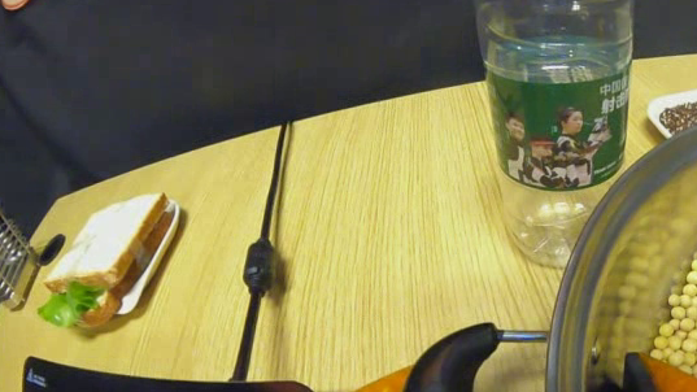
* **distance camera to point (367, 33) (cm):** 40
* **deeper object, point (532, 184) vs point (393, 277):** point (393, 277)
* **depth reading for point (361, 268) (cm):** 25
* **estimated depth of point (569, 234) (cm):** 18
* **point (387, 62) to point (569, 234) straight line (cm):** 31
